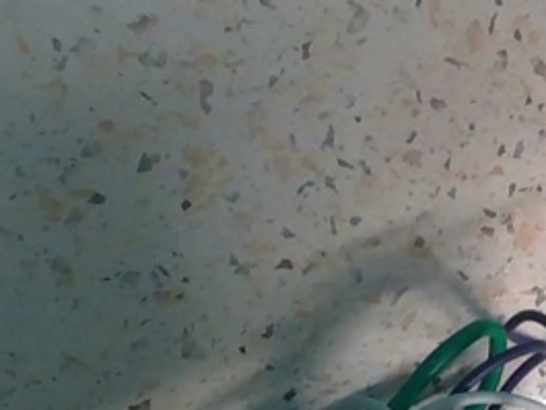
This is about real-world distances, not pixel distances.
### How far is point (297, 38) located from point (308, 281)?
3.9 cm.

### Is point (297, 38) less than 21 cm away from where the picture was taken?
Yes.

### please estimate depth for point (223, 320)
12.9 cm.

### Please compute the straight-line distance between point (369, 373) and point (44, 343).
5.1 cm.

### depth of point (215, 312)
12.9 cm.

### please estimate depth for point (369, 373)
13.4 cm.

